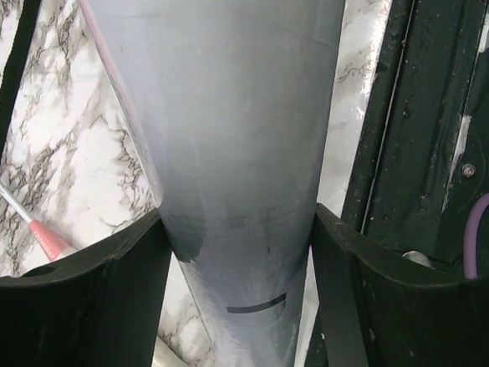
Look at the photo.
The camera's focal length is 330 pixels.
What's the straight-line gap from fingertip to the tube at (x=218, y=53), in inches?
~3.5 inches.

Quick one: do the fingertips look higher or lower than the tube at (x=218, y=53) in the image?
Lower.

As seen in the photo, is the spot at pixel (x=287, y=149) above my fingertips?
Yes.

